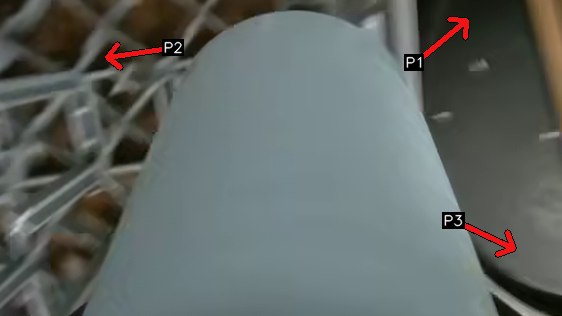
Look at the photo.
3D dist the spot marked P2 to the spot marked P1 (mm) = 213
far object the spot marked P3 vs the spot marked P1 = spot marked P3
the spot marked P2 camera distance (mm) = 234
